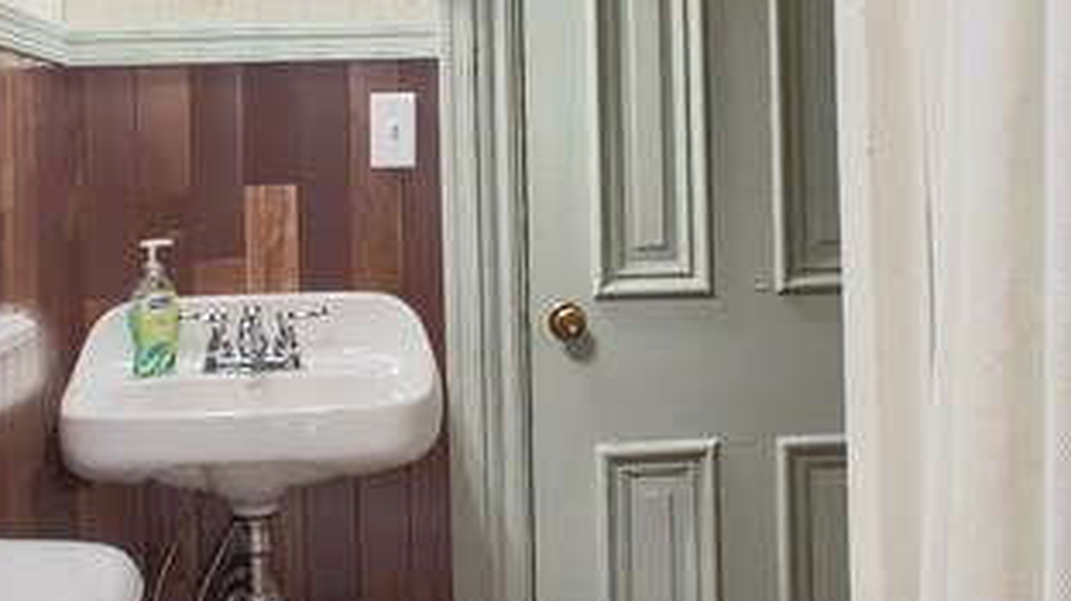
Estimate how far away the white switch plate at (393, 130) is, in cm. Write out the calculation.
Edge pixels: (393, 91), (393, 170)
Real size ≈ 12.8 cm
Apparent size = 170 - 91 = 79 px
Focal length ≈ 1370 px
Depth = focal length · real size / apparent size = 1370 · 12.8 / 79 = 222.0 cm
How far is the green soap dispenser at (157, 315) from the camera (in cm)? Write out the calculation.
Edge pixels: (154, 236), (154, 377)
Real size ≈ 21.5 cm
Apparent size = 377 - 236 = 141 px
Depth = focal length · real size / apparent size = 1370 · 21.5 / 141 = 208.9 cm
